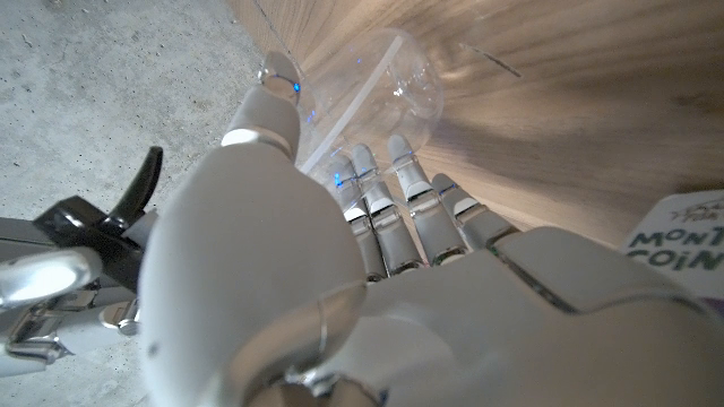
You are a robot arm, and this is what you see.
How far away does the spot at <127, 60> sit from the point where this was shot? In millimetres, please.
518mm

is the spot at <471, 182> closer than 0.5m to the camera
Yes

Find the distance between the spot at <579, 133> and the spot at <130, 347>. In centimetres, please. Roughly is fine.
98cm

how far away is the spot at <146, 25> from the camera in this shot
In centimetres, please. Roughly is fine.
51cm

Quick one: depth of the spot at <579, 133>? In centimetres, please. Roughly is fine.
12cm

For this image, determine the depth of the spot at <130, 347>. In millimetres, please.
677mm

